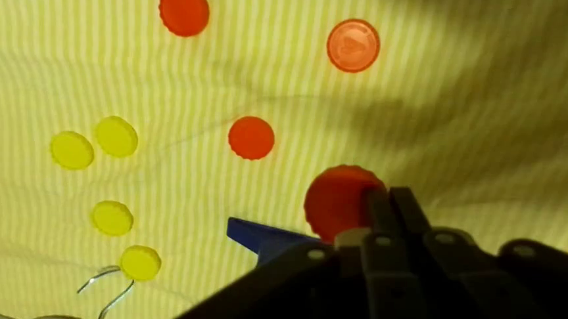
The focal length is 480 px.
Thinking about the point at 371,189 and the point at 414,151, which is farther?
the point at 414,151

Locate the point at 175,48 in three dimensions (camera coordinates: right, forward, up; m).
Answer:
(-0.071, 0.321, 0.073)

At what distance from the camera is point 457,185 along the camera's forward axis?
1.042 feet

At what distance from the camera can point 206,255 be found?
15.34 inches

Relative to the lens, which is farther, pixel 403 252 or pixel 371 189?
pixel 371 189

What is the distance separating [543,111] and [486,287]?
0.230 m

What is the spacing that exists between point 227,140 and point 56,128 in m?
0.134

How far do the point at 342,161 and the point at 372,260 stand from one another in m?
0.215

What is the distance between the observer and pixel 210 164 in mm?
353

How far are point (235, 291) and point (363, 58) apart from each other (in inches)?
8.69

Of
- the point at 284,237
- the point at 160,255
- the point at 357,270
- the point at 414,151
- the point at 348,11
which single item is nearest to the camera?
the point at 357,270

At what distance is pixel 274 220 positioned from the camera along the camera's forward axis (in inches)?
14.20

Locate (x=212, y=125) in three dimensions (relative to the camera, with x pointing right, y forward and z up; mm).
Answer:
(-50, 339, 24)

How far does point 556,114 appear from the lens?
0.287 metres

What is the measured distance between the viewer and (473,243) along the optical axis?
125 mm

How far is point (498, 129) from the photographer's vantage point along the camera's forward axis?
11.72 inches

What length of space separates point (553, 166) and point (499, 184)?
1.32 inches

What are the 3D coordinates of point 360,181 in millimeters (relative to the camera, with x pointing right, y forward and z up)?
(26, 164, -8)

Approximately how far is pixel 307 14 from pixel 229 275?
0.216 metres

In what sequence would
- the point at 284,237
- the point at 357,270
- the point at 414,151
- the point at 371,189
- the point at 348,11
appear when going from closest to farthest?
1. the point at 357,270
2. the point at 371,189
3. the point at 348,11
4. the point at 414,151
5. the point at 284,237

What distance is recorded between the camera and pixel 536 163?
0.980ft

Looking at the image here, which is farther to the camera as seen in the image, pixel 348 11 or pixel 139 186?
pixel 139 186

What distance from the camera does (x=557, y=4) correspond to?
10.49 inches
